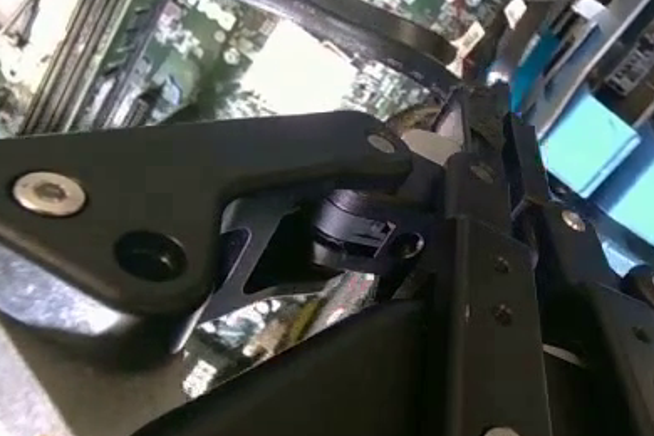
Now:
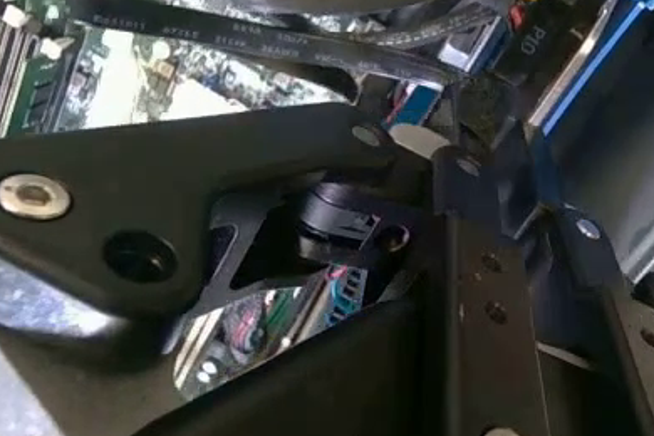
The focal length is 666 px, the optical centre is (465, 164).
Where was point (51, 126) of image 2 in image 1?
[136, 55]
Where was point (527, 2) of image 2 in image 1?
out of view
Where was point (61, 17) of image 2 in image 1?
out of view
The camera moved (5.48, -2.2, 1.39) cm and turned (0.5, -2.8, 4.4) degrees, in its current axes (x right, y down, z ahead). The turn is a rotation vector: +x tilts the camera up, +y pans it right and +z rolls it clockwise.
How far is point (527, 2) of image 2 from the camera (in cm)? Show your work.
In image 1: out of view, so can't triangulate
Estimated depth ~ 15.5 cm
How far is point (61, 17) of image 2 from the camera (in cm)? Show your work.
In image 1: out of view, so can't triangulate
Estimated depth ~ 31.0 cm
